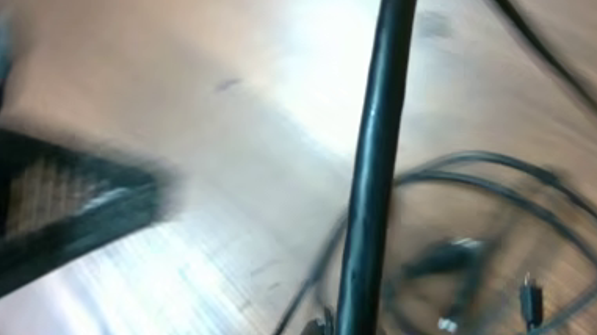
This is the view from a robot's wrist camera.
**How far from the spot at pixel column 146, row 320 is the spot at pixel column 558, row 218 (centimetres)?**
32.9 cm.

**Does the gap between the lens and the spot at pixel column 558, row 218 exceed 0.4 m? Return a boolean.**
False

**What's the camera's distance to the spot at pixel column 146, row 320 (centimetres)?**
43.4 cm.

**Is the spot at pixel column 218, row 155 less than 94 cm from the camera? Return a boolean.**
True

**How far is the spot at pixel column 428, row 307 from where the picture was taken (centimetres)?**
33.4 cm.

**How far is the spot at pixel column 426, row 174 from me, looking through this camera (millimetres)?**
348 mm.

